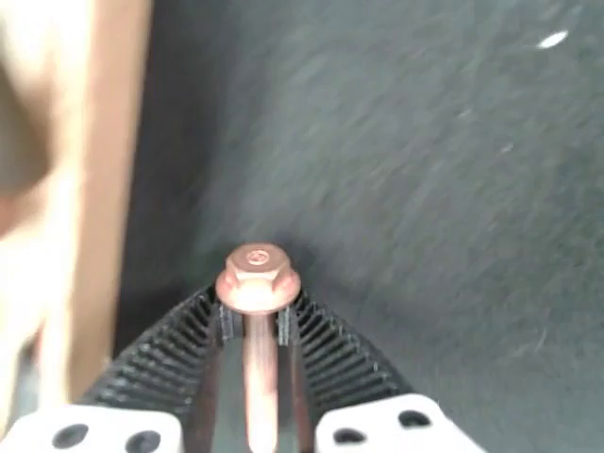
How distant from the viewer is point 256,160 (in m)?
0.114

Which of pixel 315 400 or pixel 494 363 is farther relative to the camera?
pixel 494 363

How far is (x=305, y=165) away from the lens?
0.115 metres

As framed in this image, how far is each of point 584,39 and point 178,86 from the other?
0.098m

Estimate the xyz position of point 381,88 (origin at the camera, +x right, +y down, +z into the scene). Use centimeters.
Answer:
(2.0, -3.4, 10.5)

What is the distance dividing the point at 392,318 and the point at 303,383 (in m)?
0.058

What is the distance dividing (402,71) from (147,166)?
2.81 inches

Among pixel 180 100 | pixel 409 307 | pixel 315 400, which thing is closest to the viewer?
pixel 315 400

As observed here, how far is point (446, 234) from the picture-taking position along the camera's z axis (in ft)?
0.408

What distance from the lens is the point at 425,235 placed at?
0.125 m

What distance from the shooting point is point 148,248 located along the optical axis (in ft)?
0.422

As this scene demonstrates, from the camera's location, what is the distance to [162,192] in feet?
0.395

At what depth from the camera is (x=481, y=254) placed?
127 mm

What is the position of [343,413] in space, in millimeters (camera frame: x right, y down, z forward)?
(8, 34, 78)

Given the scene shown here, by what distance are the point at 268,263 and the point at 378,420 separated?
0.050 metres

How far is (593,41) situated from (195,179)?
0.104 m

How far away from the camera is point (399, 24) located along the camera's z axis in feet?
0.322

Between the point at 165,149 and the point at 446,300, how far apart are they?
3.77 inches

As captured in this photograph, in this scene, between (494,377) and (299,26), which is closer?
(299,26)

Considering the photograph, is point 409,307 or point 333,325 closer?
point 333,325

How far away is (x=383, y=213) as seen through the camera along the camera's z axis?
121 mm

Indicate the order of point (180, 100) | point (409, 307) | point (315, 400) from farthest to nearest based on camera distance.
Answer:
point (409, 307) > point (180, 100) > point (315, 400)

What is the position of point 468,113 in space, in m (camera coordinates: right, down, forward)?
(0.042, -0.028, 0.108)
